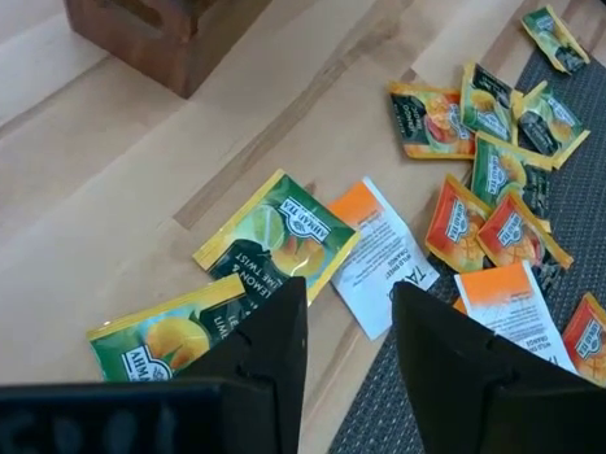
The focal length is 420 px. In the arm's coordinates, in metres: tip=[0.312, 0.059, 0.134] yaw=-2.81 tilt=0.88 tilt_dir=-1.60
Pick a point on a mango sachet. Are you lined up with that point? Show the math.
Mango sachet: pixel (436, 138)
Where the gripper would land if lowered straight down: (243, 362)
Error right in the picture ≈ 0.129 m
Error up in the picture ≈ 0.165 m
Picture right, in the arm's axes = (cos(yaw), sin(yaw)) = (cos(-2.81), sin(-2.81)) = (-0.946, -0.326)
Picture up, in the arm's axes = (-sin(yaw), cos(yaw)) = (0.326, -0.946)
Move = error right * picture right + error up * picture up = 0.129 * (-0.946, -0.326) + 0.165 * (0.326, -0.946) = (-0.068, -0.198) m
Goal = tip + move = (0.312, 0.059) + (-0.068, -0.198) = (0.244, -0.139) m
Length of the move = sqrt((-0.068)^2 + (-0.198)^2) = 0.209 m
Lined up (within 0.02 m)? 0.209 >= 0.02, so no
